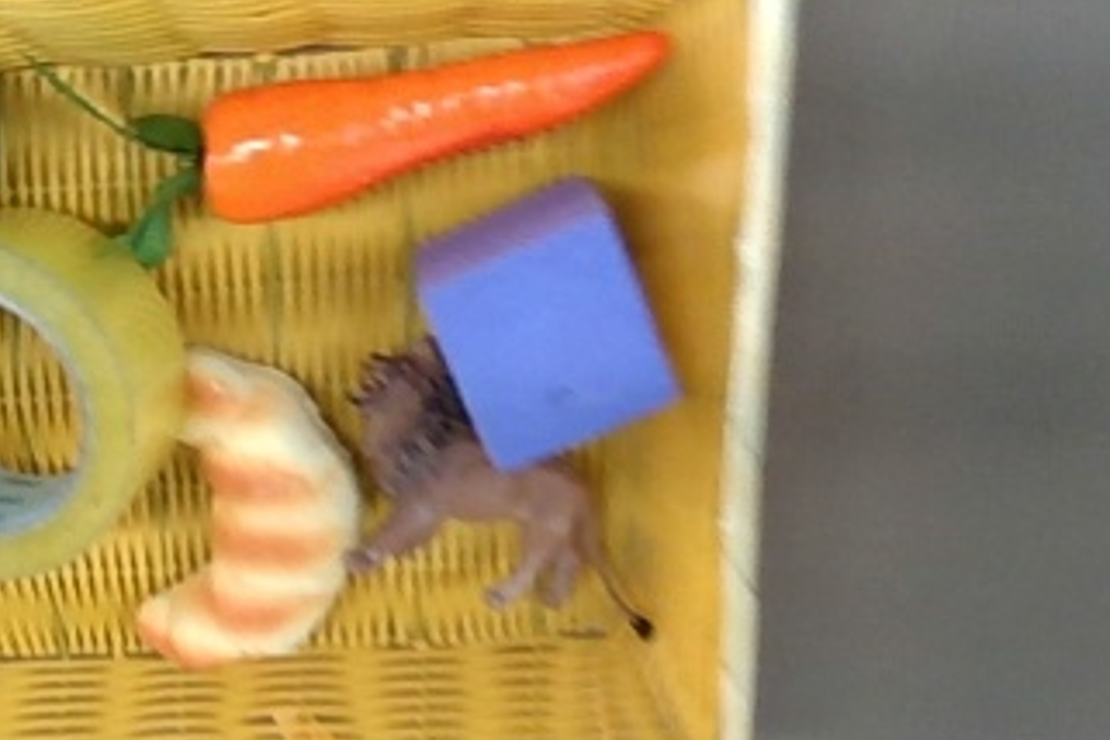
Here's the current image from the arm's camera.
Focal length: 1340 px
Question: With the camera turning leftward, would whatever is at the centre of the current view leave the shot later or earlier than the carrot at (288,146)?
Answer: earlier

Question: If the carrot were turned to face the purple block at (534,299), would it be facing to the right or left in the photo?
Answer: right

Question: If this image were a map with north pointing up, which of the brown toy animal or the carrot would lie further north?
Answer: the carrot

